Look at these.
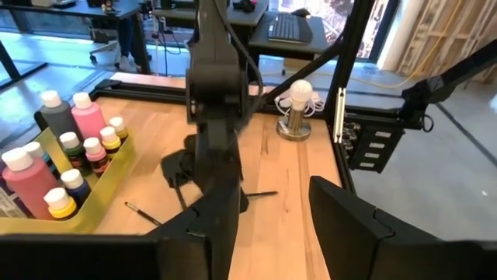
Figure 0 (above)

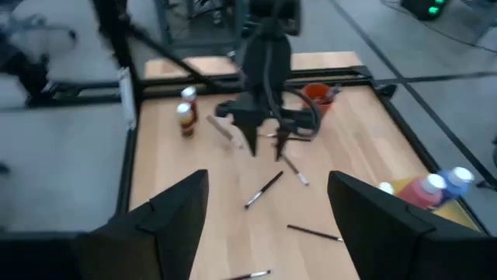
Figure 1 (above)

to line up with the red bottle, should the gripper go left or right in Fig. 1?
right
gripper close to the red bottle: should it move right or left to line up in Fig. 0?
left
